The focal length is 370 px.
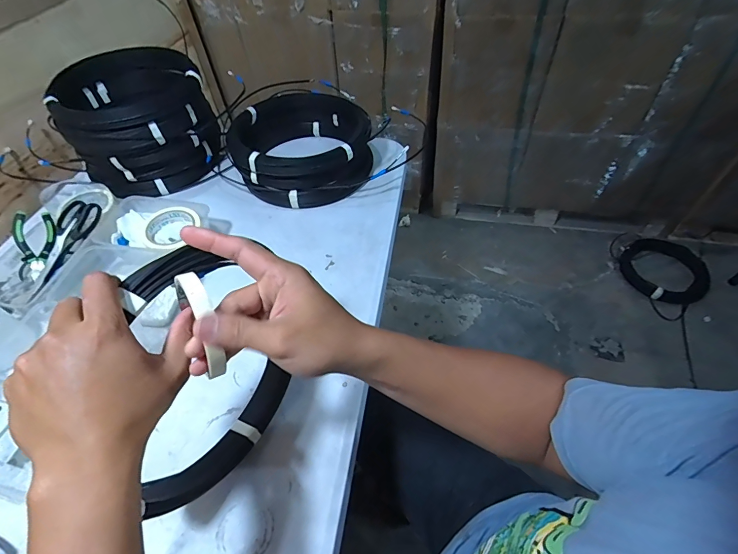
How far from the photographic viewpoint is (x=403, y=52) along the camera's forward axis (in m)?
1.236

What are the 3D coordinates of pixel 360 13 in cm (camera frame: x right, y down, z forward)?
(-2.6, -83.2, 117.6)

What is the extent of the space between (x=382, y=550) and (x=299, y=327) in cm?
96.8

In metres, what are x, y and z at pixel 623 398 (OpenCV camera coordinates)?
(0.203, 0.097, 0.297)

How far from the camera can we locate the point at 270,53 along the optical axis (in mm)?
1316

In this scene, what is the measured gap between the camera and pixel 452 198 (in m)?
1.673

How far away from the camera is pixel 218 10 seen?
4.114 ft

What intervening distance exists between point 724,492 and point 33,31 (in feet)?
4.341

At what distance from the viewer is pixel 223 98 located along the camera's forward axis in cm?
150.1

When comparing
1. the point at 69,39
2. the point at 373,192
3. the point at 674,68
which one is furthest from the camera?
the point at 674,68

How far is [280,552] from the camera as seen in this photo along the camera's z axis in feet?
1.339

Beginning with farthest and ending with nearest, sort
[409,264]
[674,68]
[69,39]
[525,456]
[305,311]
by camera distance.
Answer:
1. [409,264]
2. [674,68]
3. [69,39]
4. [525,456]
5. [305,311]

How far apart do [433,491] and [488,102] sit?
1.143 metres

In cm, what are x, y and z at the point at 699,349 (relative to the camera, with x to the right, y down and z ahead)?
(107.6, 23.7, 121.2)

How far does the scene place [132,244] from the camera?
0.662 m

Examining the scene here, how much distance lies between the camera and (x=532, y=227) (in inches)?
65.03

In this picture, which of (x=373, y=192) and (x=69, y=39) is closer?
(x=373, y=192)

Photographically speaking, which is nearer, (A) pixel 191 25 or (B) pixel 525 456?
(B) pixel 525 456

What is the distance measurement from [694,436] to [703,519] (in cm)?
5.1

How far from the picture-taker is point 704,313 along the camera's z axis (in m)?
1.288

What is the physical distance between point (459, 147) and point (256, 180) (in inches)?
37.69

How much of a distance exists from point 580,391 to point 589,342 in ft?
3.635

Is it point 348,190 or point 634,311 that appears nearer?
point 348,190
